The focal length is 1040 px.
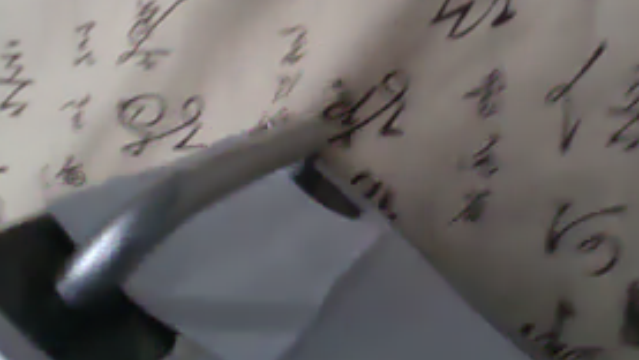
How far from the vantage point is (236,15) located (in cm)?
46.5

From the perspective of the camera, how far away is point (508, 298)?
0.459 metres

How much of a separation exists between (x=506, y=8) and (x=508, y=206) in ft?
0.284

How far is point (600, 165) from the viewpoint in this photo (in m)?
0.437

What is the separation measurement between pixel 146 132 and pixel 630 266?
22.7 centimetres

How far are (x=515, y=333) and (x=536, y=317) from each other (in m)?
0.012

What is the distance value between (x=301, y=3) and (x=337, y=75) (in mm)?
36

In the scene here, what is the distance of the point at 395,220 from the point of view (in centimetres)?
46.9

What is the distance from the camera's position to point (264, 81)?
0.470 m

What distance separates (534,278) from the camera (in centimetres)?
45.4

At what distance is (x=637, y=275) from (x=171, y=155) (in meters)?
0.218

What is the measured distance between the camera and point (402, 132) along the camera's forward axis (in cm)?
45.9

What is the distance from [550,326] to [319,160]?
0.125m

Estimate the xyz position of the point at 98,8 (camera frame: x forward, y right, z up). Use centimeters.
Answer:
(48.7, -10.2, 7.9)

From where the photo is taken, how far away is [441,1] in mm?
441

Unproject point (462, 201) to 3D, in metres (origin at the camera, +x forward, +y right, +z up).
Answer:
(0.458, 0.063, -0.010)

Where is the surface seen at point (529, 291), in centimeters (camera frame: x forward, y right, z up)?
(45.6, 9.2, -4.9)

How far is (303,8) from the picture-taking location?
1.515ft
